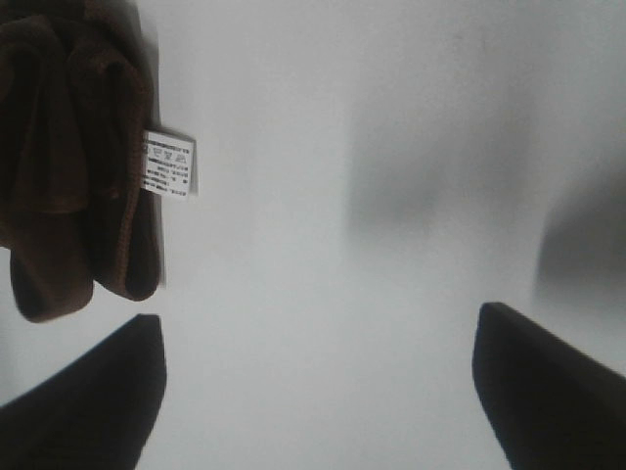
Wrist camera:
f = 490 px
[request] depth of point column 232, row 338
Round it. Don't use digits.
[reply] twenty-two centimetres
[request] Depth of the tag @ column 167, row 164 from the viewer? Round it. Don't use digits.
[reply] twenty centimetres
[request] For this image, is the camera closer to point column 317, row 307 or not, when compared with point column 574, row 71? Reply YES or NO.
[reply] NO
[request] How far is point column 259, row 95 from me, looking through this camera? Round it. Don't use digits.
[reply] seventeen centimetres
